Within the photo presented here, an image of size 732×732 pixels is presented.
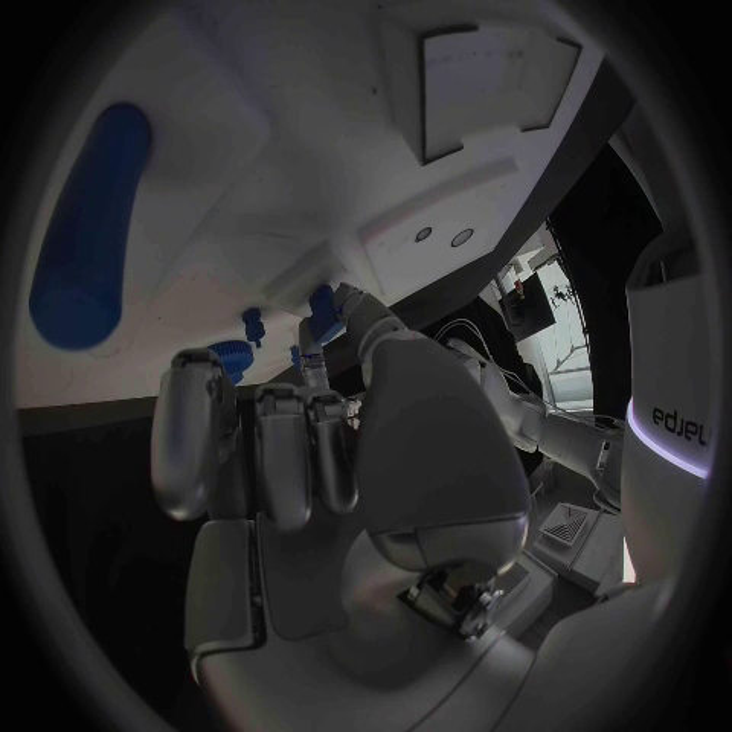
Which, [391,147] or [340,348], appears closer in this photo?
[391,147]

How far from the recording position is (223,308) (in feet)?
0.36

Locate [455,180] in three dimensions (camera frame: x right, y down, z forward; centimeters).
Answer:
(5.4, -8.4, 9.1)

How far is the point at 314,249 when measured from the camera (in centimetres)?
10.6

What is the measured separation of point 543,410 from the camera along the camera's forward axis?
41.2 cm

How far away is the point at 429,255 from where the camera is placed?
6.27 inches

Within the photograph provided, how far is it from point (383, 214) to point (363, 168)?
0.03 meters

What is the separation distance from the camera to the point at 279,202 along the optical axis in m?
0.07

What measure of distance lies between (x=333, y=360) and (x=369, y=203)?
0.35 metres

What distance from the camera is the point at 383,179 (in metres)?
0.08

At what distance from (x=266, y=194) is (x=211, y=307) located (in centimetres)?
6.9

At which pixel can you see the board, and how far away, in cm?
(275, 153), 5.1 cm

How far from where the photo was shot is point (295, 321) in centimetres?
17.7

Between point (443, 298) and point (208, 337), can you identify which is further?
point (443, 298)

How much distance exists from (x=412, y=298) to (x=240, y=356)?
221 mm

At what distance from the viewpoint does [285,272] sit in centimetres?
11.1

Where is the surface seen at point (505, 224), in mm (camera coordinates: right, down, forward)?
(146, -114, 157)

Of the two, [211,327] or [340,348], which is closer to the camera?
[211,327]
